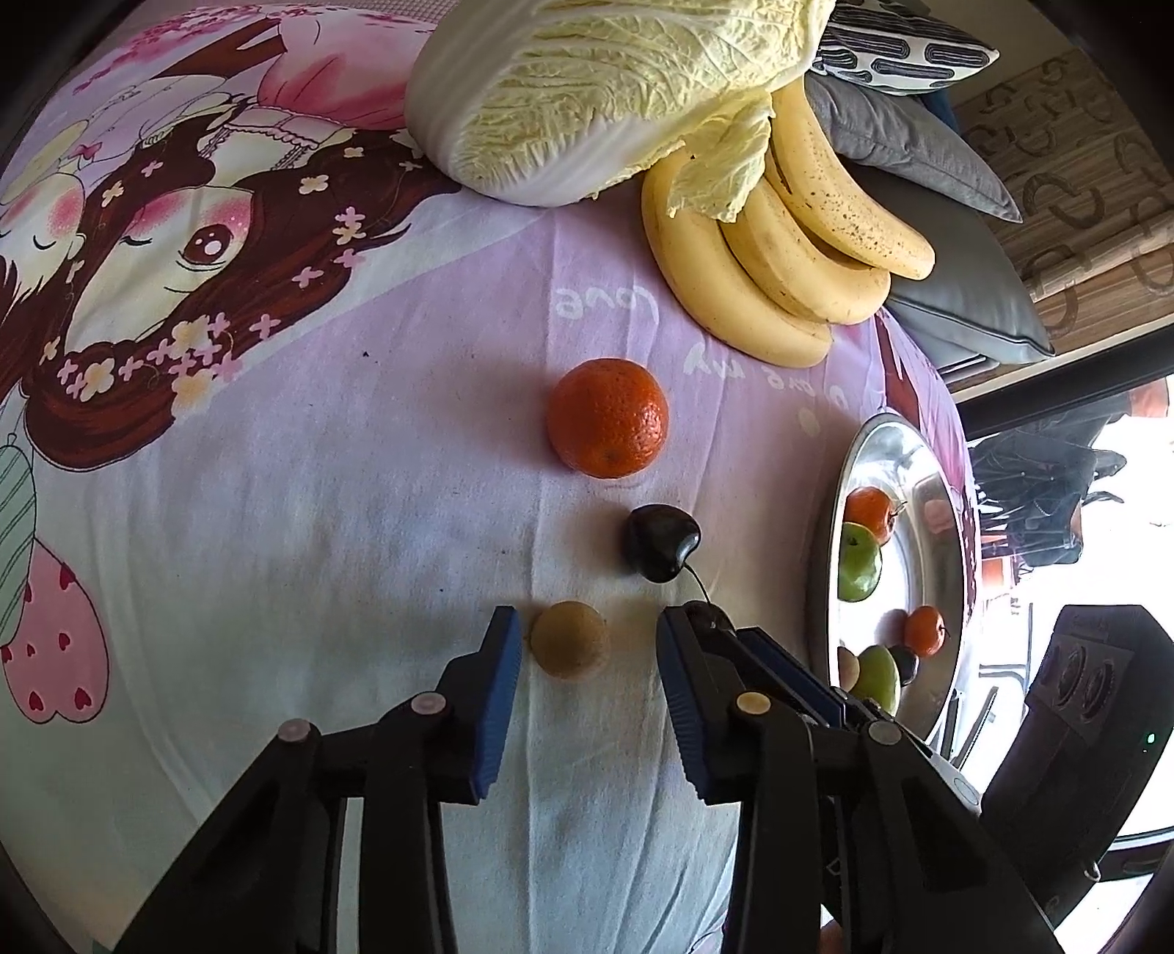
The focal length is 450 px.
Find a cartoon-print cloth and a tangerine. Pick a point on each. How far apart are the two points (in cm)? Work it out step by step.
Cartoon-print cloth: pixel (283, 356), depth ≈ 11.2 cm
Tangerine: pixel (609, 409), depth ≈ 12.9 cm
Difference across the image ≈ 10.2 cm
Depth difference = 12.9 - 11.2 = 1.7 cm
Distance = √(difference across the image² + depth difference²) = √(10.2² + 1.7²) = 10.3 cm
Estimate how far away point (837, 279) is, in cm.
18.0
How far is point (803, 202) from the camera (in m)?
0.150
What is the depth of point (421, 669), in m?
0.118
